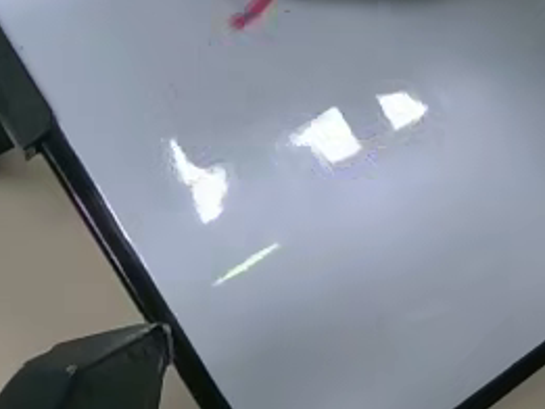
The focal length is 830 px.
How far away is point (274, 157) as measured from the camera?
0.178 meters

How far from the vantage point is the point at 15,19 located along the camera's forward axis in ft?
0.566

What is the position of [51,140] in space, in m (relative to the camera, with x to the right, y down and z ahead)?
(-0.042, -0.012, 0.169)

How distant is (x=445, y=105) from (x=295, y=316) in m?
0.061

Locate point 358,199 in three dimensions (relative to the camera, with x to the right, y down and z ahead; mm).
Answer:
(19, -1, 181)

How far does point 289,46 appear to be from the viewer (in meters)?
0.185

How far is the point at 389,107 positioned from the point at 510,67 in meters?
0.034

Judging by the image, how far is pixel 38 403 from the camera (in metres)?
0.074

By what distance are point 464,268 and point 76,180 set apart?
3.34 inches

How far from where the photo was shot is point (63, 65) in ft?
0.566

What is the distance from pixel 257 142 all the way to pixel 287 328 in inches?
1.56

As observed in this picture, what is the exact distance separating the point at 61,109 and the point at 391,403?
0.295 ft

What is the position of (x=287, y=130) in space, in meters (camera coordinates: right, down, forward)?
(0.003, -0.016, 0.180)

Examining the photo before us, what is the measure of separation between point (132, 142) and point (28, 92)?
0.021m

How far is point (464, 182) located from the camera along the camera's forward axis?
18.8cm

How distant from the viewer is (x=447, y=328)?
0.588 ft

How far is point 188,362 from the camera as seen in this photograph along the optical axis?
0.165 meters

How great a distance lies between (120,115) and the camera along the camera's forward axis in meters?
0.173
